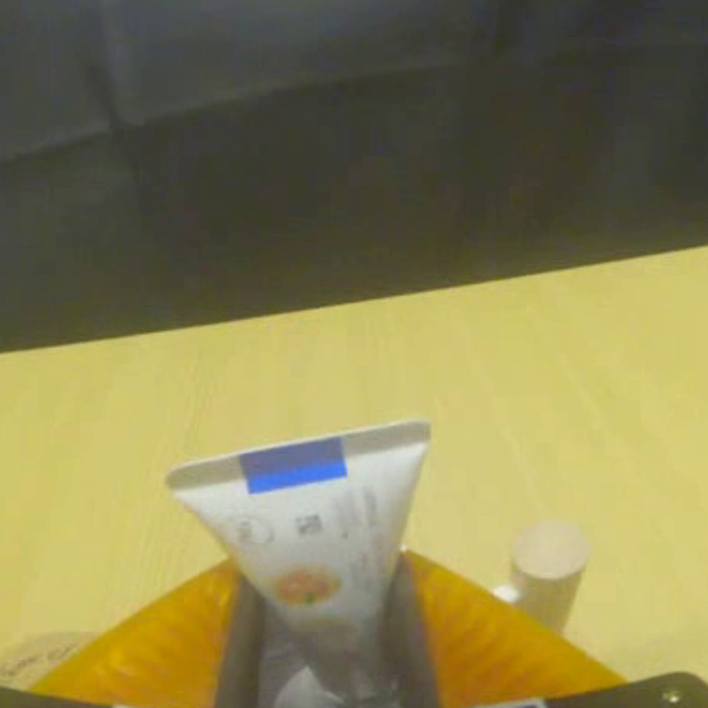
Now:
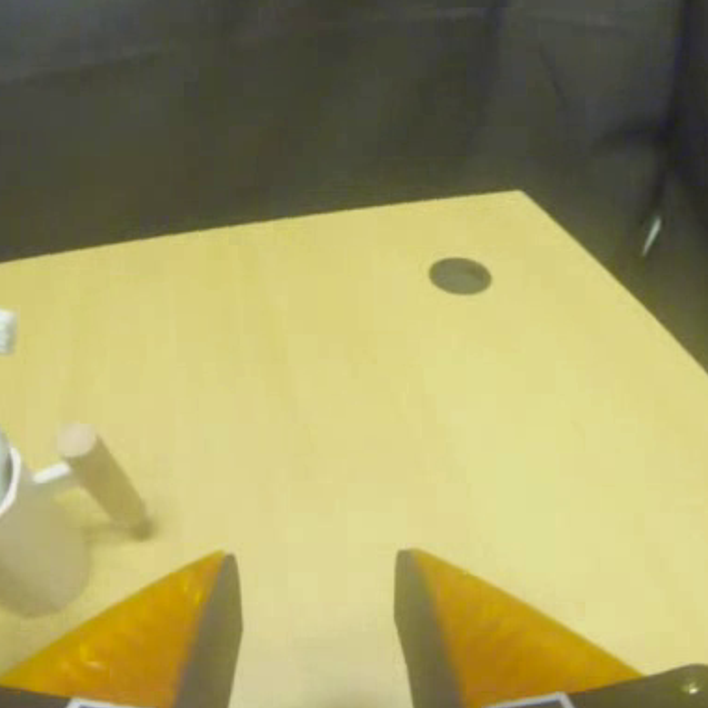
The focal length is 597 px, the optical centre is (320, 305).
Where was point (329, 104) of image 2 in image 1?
[608, 136]
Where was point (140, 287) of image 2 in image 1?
[436, 342]
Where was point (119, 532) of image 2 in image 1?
hidden
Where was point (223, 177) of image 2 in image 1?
[496, 219]
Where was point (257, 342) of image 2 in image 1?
[611, 405]
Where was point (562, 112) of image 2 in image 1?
out of view
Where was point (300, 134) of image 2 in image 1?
[578, 170]
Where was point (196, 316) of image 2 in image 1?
[523, 376]
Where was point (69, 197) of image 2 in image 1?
[315, 241]
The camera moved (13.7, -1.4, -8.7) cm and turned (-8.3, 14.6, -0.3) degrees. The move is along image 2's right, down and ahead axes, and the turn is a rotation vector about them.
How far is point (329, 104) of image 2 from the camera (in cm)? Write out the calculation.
In image 1: (608, 136)
Lens distortion: too large to triangulate
Depth by eye ≈ 62.6 cm
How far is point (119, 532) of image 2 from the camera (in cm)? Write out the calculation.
In image 1: hidden, so can't triangulate
Depth by eye ≈ 31.9 cm
